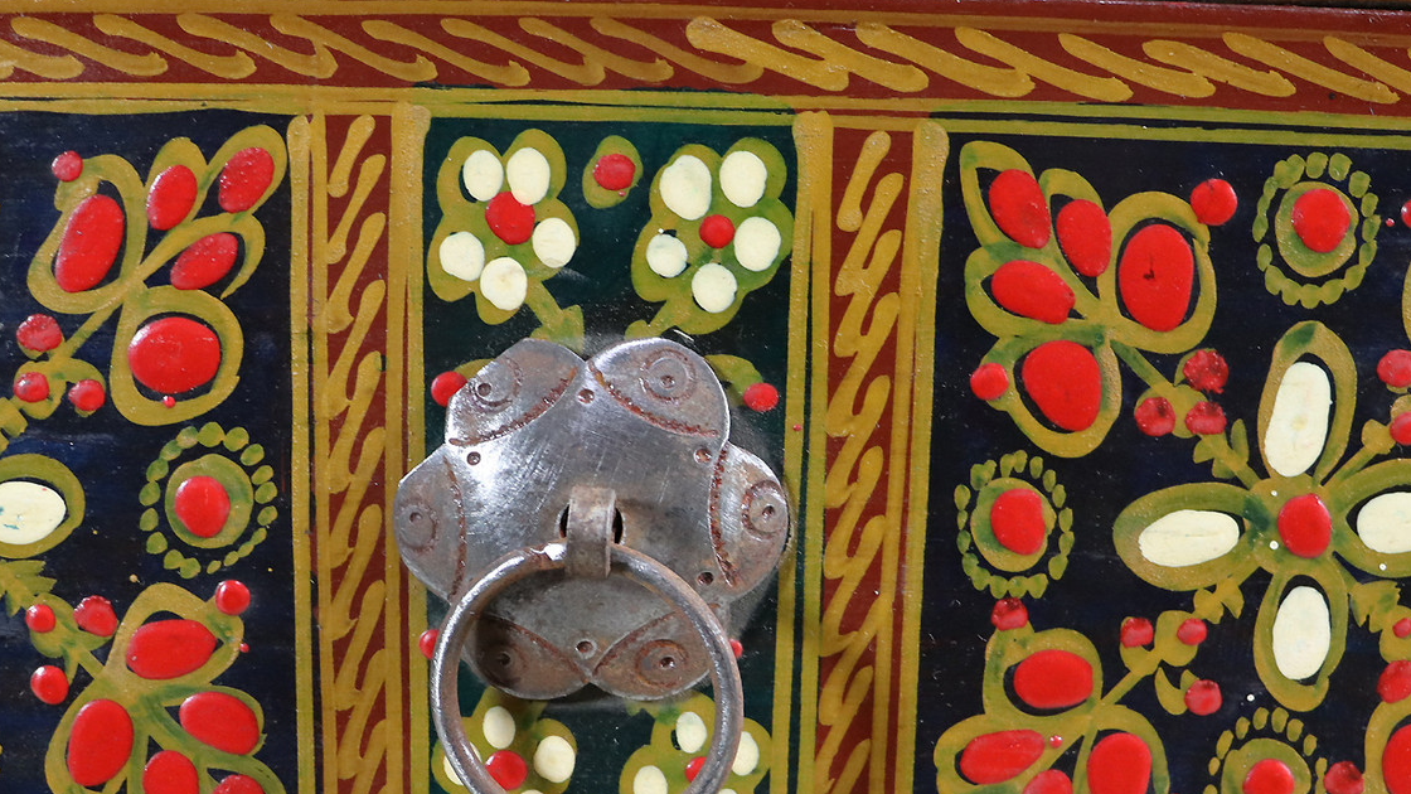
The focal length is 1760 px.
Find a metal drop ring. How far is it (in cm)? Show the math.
Pixel: (483, 773)
Edge pixels: (439, 649), (732, 763)
Size in the image = sqrt((732 - 439)^2 + (763 - 649)^2) = 314 px
Actual size ≈ 4.9 cm
Distance = focal length * actual size / size in the image = 1760 * 4.9 / 314 = 27.5 cm
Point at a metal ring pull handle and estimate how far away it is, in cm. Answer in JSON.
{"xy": [591, 553], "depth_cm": 27.1}
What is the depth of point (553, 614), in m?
0.290
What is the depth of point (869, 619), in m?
0.298
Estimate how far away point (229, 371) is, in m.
0.294
